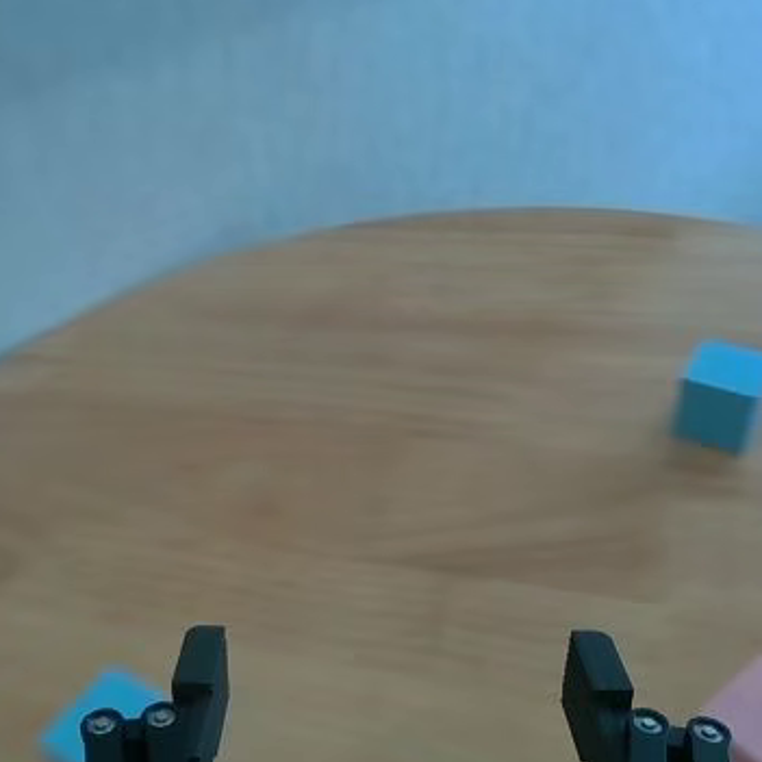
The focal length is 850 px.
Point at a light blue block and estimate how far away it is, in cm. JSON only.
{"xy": [120, 691], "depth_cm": 25.0}
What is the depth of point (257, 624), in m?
0.303
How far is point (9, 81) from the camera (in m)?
0.414
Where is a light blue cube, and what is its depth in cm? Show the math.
Position in the image: (728, 381)
Edges: (707, 444), (740, 345)
Size in pixels = √((740 − 707)² + (444 − 345)²) = 104 px
Physical size ≈ 4.3 cm
Distance from the camera = focal length × physical size / size in pixels = 850 × 4.3 / 104 = 35.1 cm
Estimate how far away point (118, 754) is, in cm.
14.0
